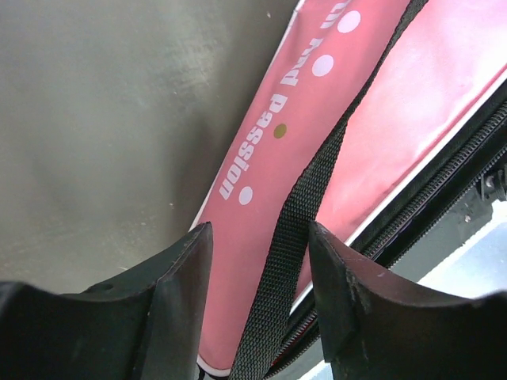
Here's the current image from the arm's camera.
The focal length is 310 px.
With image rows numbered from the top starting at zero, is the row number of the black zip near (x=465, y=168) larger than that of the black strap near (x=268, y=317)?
No.
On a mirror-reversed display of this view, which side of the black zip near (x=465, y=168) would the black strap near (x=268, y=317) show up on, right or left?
Right.
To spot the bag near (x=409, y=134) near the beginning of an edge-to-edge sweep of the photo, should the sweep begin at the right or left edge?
Right.
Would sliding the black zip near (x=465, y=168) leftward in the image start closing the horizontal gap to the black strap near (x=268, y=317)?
Yes.
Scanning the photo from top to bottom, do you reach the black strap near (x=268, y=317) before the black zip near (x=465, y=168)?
No.
